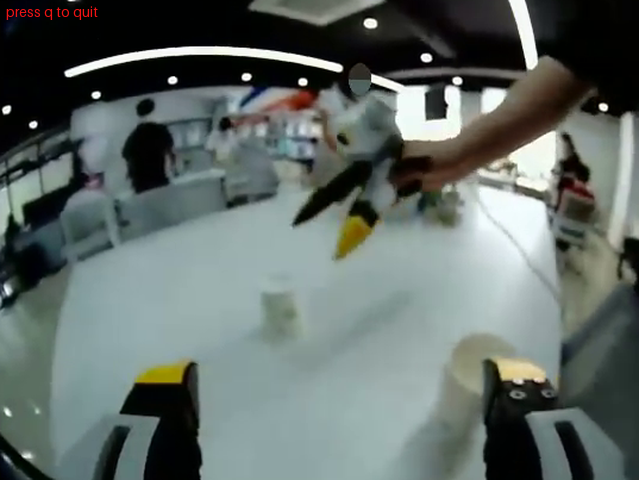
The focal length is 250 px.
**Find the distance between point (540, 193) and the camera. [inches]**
84.2

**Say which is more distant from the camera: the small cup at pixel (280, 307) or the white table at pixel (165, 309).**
white table

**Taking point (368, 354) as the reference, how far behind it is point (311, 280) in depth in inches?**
7.6

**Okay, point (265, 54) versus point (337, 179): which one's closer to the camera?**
point (337, 179)

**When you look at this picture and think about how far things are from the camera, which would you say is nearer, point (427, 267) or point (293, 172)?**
point (427, 267)

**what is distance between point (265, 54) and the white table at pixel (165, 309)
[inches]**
157.3

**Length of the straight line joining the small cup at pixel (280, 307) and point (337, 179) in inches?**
7.8

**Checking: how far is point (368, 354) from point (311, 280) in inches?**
8.8

